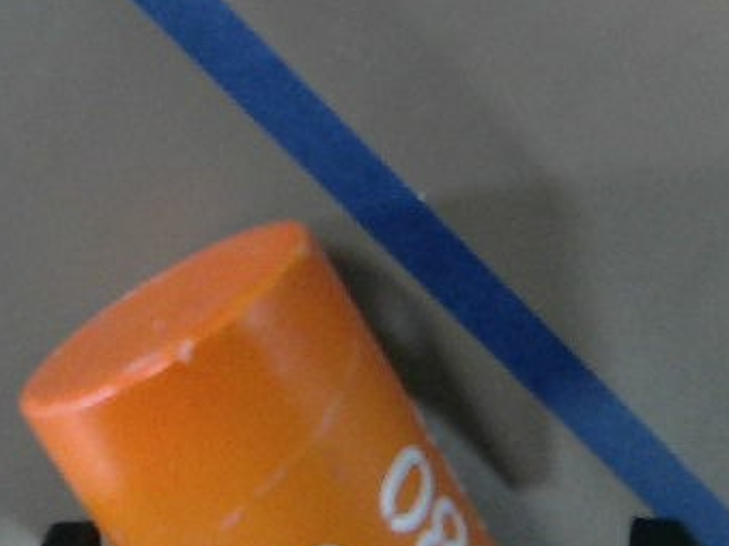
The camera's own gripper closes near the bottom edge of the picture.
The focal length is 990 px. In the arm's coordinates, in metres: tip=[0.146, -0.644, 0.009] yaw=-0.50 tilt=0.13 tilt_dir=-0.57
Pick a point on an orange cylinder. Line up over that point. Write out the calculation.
Orange cylinder: at (289, 525)
Going straight down, the gripper lands at: (370, 544)
Gap right in the picture ≈ -0.017 m
Gap up in the picture ≈ 0.021 m
Picture right, in the arm's axes = (cos(yaw), sin(yaw)) = (cos(-0.50), sin(-0.50)) = (0.878, -0.479)
Picture up, in the arm's axes = (-sin(yaw), cos(yaw)) = (0.479, 0.878)
Move = gap right · picture right + gap up · picture up = -0.017 · (0.878, -0.479) + 0.021 · (0.479, 0.878) = (-0.005, 0.027) m
Target = tip + move = (0.146, -0.644) + (-0.005, 0.027) = (0.141, -0.617) m
Length of the move = √((-0.005)² + 0.027²) = 0.027 m
Lined up to begin with (within 0.02 m)? 0.027 ≥ 0.02, so no
